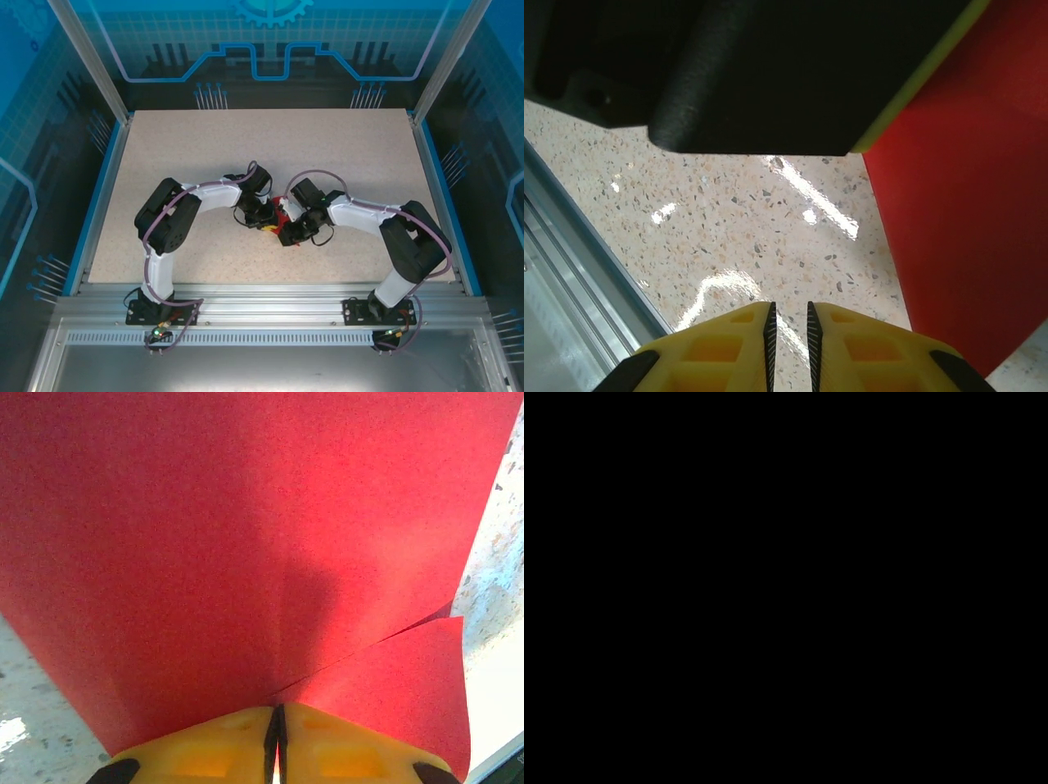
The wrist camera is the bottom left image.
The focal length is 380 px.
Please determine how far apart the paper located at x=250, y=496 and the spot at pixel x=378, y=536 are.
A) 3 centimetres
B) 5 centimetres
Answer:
A
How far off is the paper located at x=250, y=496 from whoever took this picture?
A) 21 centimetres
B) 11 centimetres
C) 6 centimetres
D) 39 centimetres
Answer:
C
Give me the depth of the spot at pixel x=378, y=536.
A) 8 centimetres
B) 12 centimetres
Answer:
A
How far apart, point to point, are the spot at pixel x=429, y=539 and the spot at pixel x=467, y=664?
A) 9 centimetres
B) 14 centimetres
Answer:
A
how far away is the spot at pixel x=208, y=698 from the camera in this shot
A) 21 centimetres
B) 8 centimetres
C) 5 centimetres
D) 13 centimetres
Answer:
B
